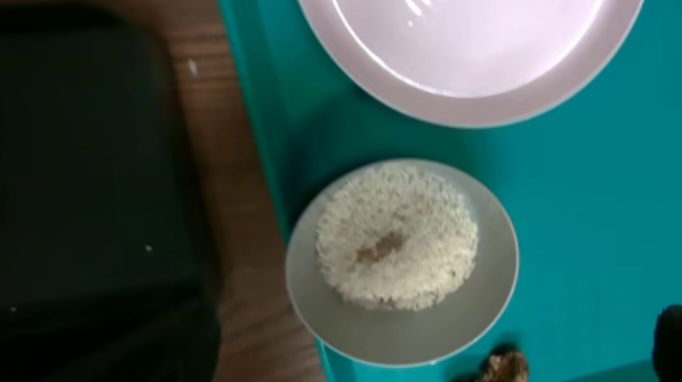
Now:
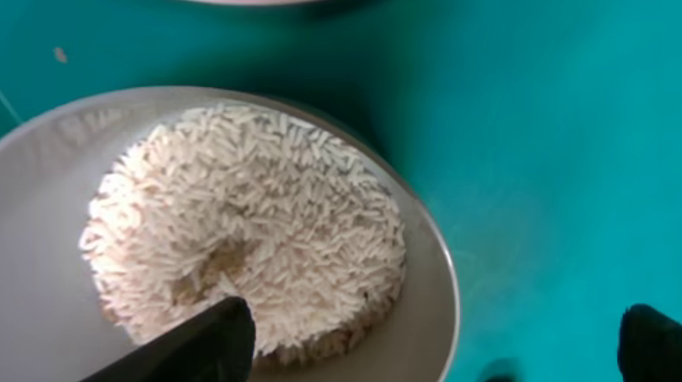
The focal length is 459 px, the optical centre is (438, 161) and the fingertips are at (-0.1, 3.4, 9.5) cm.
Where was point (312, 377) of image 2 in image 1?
[415, 316]
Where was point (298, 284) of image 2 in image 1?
[424, 261]
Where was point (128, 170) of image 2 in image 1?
[349, 188]
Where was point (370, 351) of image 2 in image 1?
[445, 307]
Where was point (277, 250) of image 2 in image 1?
[417, 241]
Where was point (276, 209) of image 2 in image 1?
[419, 220]
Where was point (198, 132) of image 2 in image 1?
[389, 175]
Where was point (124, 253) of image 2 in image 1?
[337, 231]
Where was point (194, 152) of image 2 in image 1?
[385, 184]
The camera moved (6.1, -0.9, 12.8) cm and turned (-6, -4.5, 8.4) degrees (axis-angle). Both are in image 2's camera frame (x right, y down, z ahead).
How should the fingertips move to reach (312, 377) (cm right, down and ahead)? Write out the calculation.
In image 1: (415, 316)
Lens distortion: small
Without the rotation = (415, 316) rotated by (6, 4.5, -8.4) degrees = (470, 263)
Shift in x = 470 - 312 = 158 px
Pixels from centre = 470 - 438 = 32 px
Depth = (focal length · move right - pixels from centre · move ahead) / shift = (459 · 6.1 - 32 · 12.8) / 158 = (2799.9 - 409.6) / 158 = 2390.3 / 158 = 15.1 cm
Right of the camera = (x - centre x) · depth / focal length = (312 - 438) · 15.1 / 459 = -4.1 cm
Down from the camera = (y - centre y) · depth / focal length = (377 - 161) · 15.1 / 459 = 7.1 cm
From the fingertips = (right, down, depth) - fingertips = (-4.1, 7.1, 15.1) - (-0.1, 3.4, 9.5) = (-4.0, 3.7, 5.6) cm
Between the fingers? no
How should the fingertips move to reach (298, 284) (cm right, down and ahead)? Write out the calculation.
In image 1: (424, 261)
Lens distortion: small
Without the rotation = (424, 261) rotated by (6, 4.5, -8.4) degrees = (471, 210)
Shift in x = 471 - 298 = 173 px
Pixels from centre = 471 - 438 = 33 px
Depth = (focal length · move right - pixels from centre · move ahead) / shift = (459 · 6.1 - 33 · 12.8) / 173 = (2799.9 - 422.4) / 173 = 2377.5 / 173 = 13.7 cm
Right of the camera = (x - centre x) · depth / focal length = (298 - 438) · 13.7 / 459 = -4.2 cm
Down from the camera = (y - centre y) · depth / focal length = (284 - 161) · 13.7 / 459 = 3.7 cm
From the fingertips = (right, down, depth) - fingertips = (-4.2, 3.7, 13.7) - (-0.1, 3.4, 9.5) = (-4.1, 0.3, 4.2) cm
Between the fingers? no
